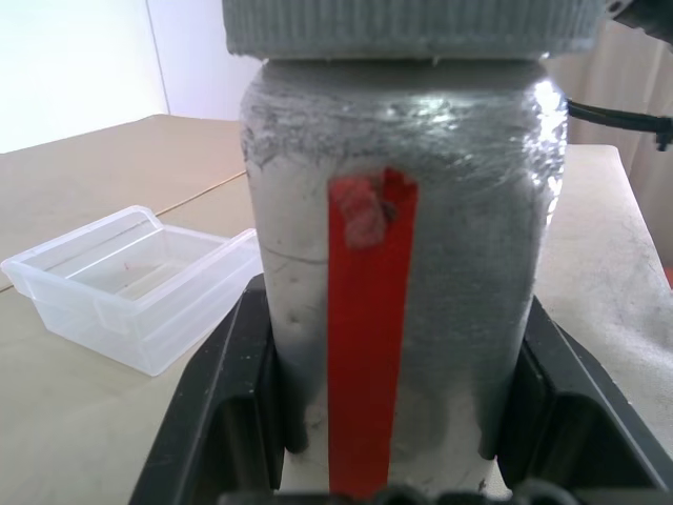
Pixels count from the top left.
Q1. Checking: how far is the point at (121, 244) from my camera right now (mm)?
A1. Approx. 281 mm

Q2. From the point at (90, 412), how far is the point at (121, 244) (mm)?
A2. Approx. 129 mm

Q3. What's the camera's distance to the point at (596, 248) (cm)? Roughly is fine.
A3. Approx. 30 cm

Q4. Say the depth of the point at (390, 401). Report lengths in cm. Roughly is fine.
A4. Approx. 6 cm

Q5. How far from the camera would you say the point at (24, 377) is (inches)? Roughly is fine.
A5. Approx. 8 in

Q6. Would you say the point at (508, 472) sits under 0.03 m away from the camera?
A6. No

